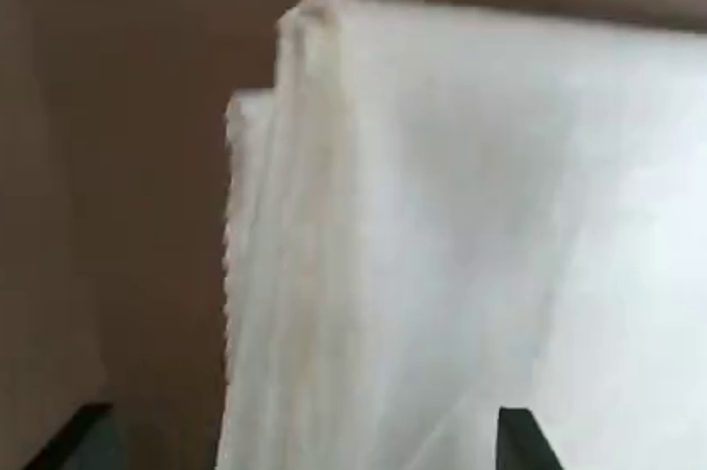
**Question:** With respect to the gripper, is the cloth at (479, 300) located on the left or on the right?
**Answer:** right

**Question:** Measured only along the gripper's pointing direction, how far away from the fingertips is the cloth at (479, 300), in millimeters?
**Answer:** 61

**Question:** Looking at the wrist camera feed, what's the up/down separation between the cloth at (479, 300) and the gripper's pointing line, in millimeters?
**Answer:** up: 12

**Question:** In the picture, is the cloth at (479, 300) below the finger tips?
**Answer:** no

